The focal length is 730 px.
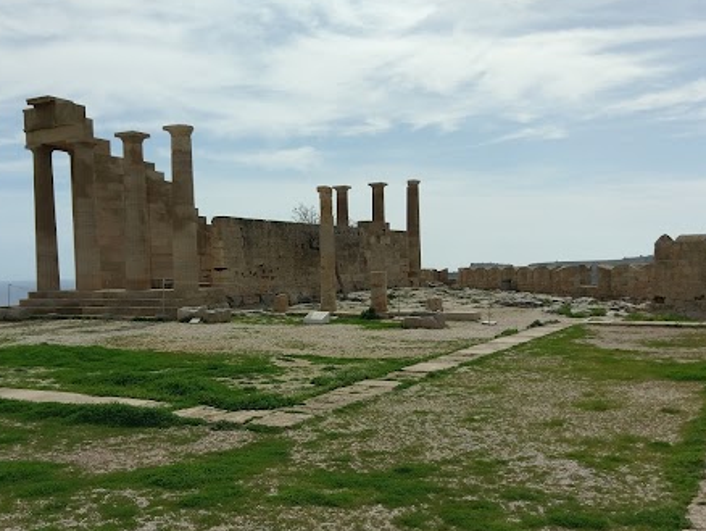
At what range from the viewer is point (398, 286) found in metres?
39.3

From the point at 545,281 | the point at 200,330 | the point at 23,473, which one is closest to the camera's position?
the point at 23,473

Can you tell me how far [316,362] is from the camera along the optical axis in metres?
11.2

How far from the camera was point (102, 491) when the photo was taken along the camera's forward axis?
4.86 meters

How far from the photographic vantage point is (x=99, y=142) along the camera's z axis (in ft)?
81.6

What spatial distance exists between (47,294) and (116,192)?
15.5 ft

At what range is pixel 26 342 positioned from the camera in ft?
47.3

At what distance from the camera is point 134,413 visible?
7.07 metres

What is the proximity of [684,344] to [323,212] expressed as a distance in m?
14.3

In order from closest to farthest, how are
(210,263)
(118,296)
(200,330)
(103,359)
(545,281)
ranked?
(103,359) → (200,330) → (118,296) → (210,263) → (545,281)

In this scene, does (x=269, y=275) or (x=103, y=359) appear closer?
(x=103, y=359)

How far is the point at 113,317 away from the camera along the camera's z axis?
21.0 meters

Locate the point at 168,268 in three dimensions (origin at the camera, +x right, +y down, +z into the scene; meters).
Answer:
(-6.94, 0.12, 27.02)

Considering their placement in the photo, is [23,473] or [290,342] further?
[290,342]

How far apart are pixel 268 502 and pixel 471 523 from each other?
1306mm

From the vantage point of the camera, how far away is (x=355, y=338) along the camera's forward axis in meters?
15.3

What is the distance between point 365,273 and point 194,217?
47.6 feet

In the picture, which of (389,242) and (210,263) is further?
(389,242)

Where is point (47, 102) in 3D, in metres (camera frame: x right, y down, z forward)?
(-9.73, -5.18, 23.04)

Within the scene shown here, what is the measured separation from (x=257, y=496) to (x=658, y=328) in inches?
555

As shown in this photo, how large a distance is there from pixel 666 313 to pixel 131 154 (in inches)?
682

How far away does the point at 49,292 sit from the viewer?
2298cm

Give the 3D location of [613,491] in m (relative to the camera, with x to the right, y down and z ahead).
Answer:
(1.71, 1.49, 4.81)
